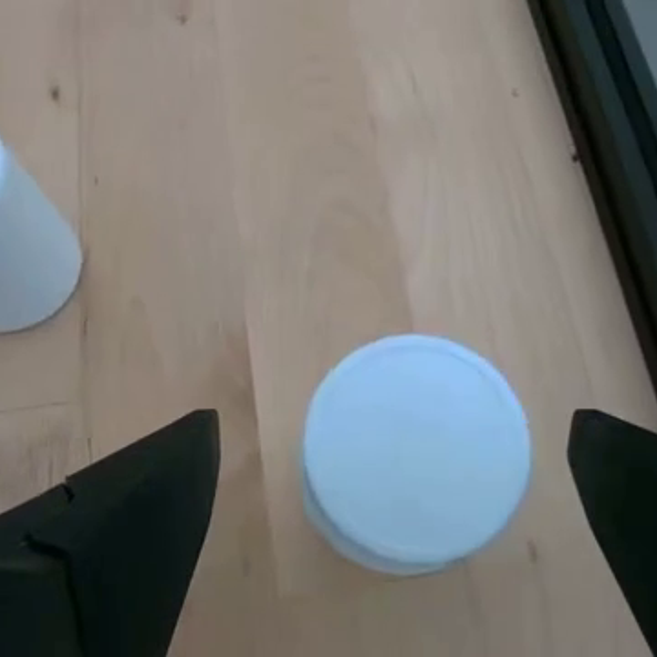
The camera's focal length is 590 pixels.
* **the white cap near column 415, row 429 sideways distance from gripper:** 4 mm to the right
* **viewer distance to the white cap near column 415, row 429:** 104 mm
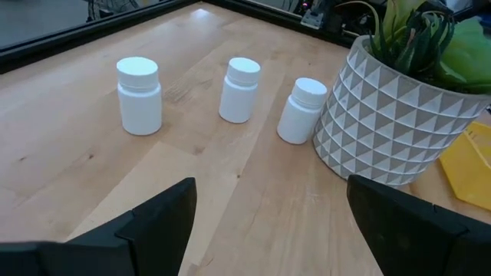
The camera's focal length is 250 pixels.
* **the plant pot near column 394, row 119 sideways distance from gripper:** 117 mm to the right
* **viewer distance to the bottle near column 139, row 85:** 223 mm
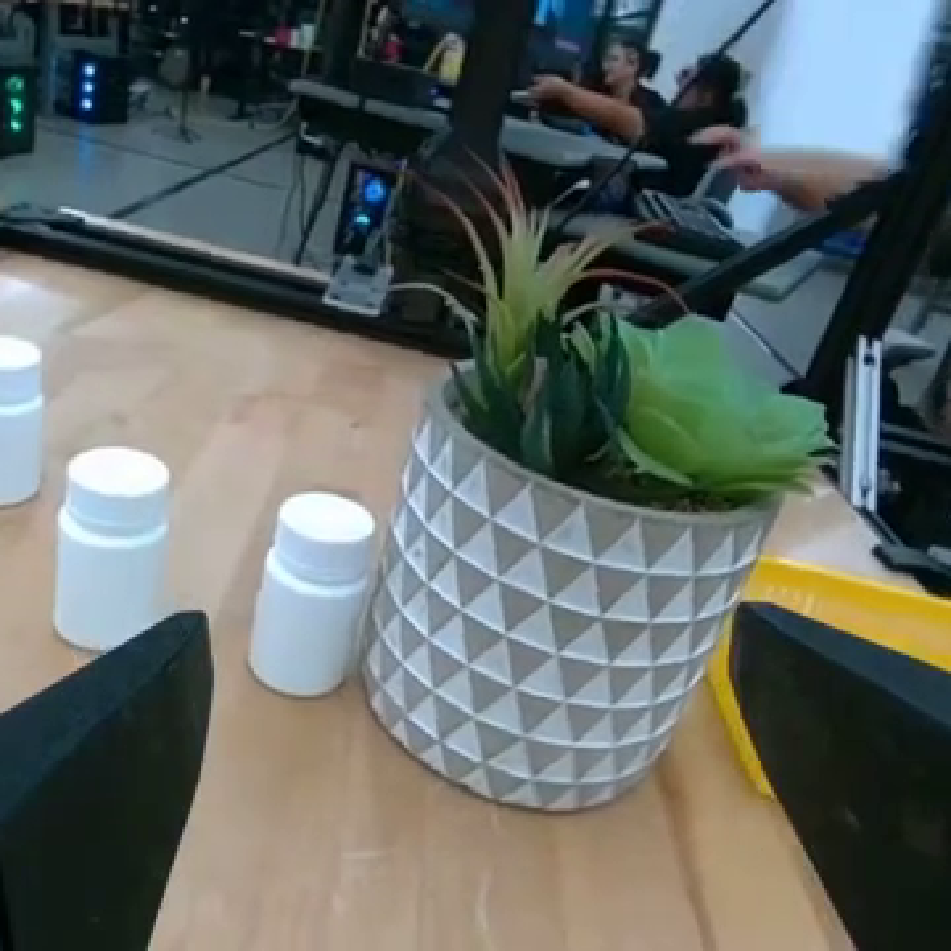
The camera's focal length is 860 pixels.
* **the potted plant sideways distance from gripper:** 57 mm to the right
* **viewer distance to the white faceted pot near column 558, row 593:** 264 mm
